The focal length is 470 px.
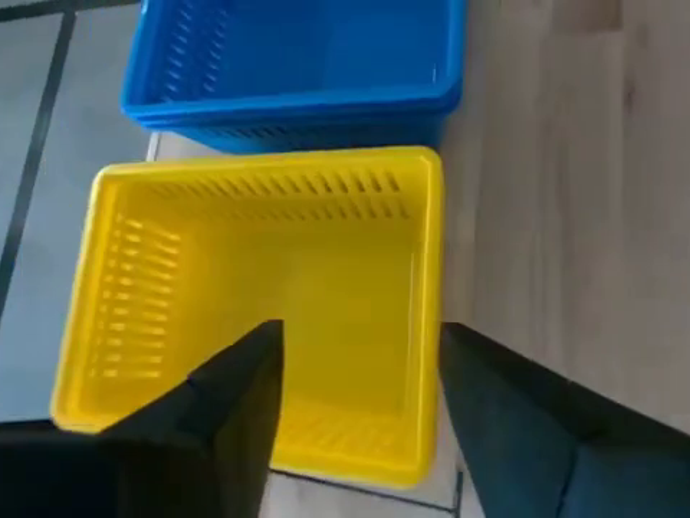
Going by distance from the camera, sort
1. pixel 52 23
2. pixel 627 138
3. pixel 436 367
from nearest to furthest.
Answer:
pixel 436 367, pixel 627 138, pixel 52 23

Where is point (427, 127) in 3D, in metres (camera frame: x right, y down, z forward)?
(0.036, -0.058, 0.206)

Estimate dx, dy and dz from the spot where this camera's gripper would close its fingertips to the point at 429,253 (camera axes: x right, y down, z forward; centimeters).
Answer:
(2.3, -2.2, 5.3)

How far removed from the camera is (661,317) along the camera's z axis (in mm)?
239

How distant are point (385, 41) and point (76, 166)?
1421 millimetres

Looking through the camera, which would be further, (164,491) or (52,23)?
(52,23)

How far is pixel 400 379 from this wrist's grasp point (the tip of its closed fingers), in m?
0.128

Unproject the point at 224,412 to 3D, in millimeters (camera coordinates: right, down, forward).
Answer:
(-17, 21, 63)

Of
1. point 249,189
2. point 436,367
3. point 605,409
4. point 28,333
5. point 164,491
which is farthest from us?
point 28,333

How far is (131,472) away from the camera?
0.036m

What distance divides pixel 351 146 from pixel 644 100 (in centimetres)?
16.7

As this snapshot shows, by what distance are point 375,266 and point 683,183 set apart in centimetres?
16.8

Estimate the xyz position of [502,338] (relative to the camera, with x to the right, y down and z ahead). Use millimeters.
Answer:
(86, 44, 258)

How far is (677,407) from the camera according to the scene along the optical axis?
0.229 m

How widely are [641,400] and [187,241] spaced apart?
0.252 meters

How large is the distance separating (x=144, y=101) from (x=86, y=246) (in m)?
0.080

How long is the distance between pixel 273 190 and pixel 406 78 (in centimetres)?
12.7

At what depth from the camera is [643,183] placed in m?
0.255

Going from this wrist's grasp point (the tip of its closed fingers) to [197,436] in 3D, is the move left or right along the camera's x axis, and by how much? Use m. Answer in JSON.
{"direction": "left", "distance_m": 0.024}

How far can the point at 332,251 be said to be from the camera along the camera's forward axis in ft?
0.818

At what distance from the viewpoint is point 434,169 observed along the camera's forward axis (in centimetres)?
16.4

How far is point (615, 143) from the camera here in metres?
0.264

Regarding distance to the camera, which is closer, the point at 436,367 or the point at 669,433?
the point at 669,433

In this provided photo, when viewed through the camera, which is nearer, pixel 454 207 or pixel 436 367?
pixel 436 367

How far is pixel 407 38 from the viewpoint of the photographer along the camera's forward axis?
288mm

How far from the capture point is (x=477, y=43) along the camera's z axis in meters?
0.300

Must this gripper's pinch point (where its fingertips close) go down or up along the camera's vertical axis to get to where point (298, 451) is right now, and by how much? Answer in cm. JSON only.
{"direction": "down", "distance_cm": 5.0}
